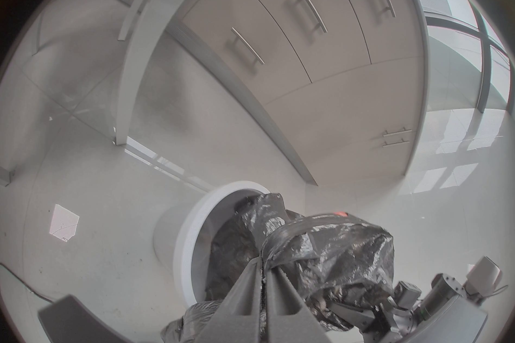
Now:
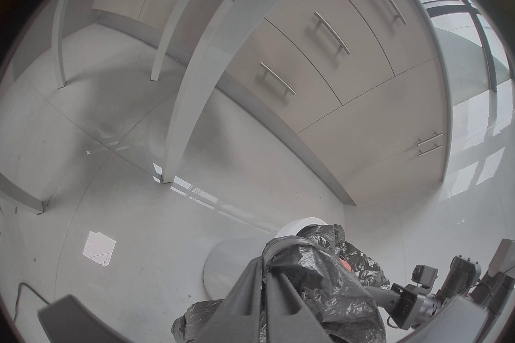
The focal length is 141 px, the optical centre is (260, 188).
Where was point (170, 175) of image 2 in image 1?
[122, 136]
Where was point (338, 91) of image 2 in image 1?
[309, 68]
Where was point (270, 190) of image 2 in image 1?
[229, 159]
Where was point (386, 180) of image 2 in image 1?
[348, 164]
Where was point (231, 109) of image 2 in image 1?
[197, 73]
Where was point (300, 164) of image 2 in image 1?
[265, 137]
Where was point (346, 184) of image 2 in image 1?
[308, 162]
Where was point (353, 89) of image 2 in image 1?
[325, 69]
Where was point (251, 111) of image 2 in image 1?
[219, 78]
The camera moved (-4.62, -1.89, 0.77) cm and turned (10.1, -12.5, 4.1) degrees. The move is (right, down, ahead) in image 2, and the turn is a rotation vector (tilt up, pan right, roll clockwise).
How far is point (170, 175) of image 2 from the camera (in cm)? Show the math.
In image 1: (122, 136)
Lens distortion: too large to triangulate
Depth by eye ≈ 27.2 cm
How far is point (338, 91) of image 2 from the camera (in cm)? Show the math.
In image 1: (309, 68)
Lens distortion: too large to triangulate
Depth by eye ≈ 38.6 cm
